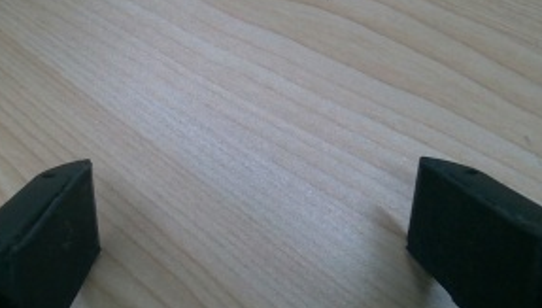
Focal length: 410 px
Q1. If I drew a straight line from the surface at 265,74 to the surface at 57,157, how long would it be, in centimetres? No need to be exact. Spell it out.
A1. seven centimetres

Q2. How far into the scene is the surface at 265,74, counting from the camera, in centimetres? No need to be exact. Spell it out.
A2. fourteen centimetres

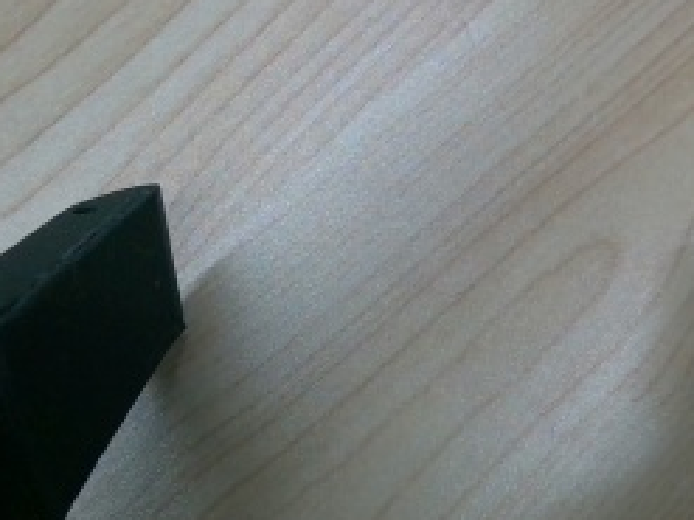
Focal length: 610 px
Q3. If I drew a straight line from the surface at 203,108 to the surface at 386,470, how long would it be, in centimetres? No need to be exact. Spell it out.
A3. seven centimetres

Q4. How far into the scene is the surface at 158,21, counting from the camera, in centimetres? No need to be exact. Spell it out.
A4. twelve centimetres

